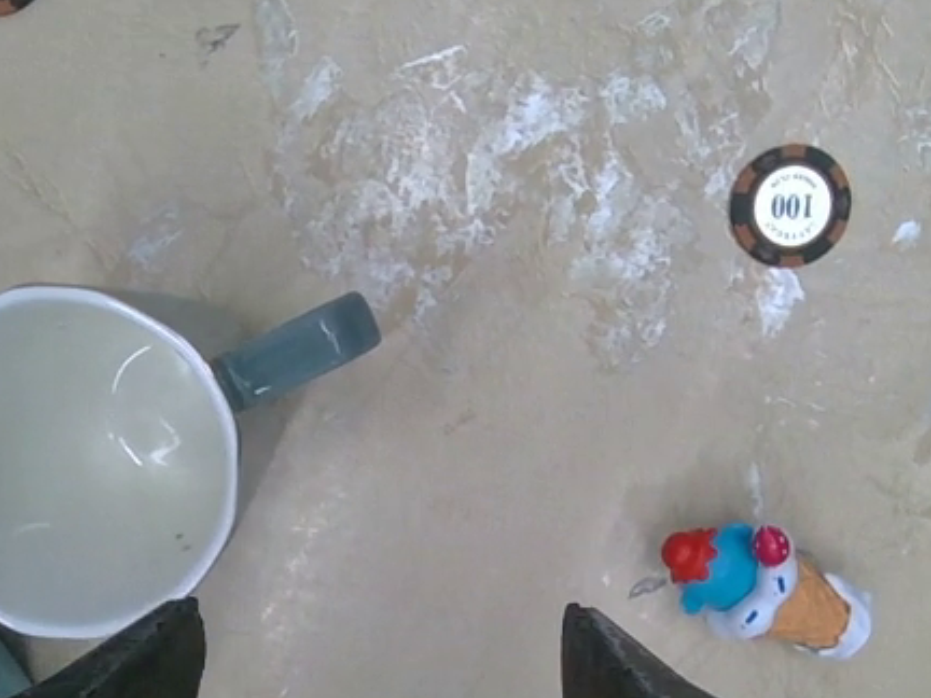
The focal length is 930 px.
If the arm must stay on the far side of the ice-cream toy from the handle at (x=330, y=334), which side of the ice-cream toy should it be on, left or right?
right
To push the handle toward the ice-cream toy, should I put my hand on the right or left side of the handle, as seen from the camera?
left
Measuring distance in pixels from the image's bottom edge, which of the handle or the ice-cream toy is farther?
the handle
